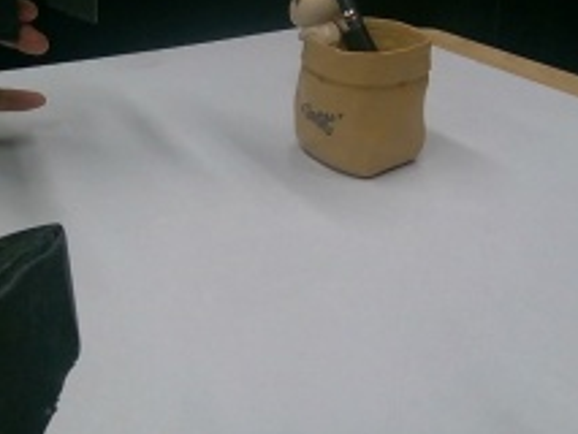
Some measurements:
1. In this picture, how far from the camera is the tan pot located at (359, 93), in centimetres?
32.8
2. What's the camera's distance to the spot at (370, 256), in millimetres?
287
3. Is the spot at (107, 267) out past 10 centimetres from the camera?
yes
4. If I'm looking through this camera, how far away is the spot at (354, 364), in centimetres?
22.6
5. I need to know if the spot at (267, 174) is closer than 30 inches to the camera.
yes
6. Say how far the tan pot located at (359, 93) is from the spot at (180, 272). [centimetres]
14.0
